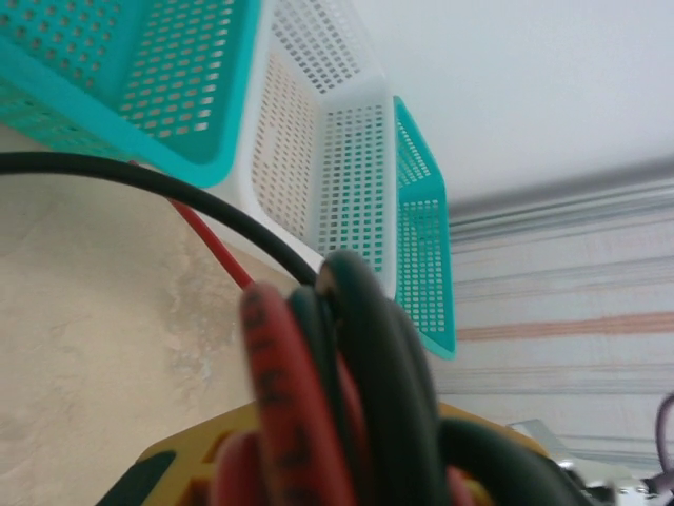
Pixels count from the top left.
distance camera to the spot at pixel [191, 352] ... 332 millimeters
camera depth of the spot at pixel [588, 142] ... 777 millimeters
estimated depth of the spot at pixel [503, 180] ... 906 millimeters
